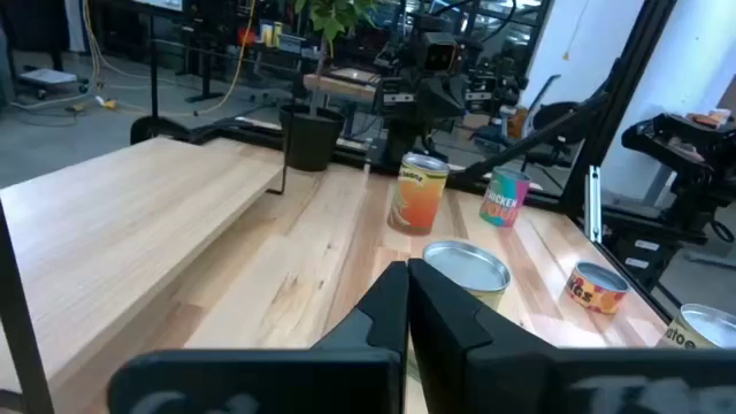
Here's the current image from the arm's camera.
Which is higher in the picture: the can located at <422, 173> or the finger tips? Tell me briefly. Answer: The can located at <422, 173> is higher in the picture.
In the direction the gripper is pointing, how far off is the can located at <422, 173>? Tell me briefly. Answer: Around 38.2 centimeters forward.
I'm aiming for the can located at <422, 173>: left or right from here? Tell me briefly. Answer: It's right for the can located at <422, 173>.
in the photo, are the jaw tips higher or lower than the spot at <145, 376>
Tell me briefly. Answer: In the photo, the jaw tips appear higher than the spot at <145, 376>.
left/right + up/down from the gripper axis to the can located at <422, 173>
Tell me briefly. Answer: Shift 5.6 centimeters right and 6.5 centimeters down.
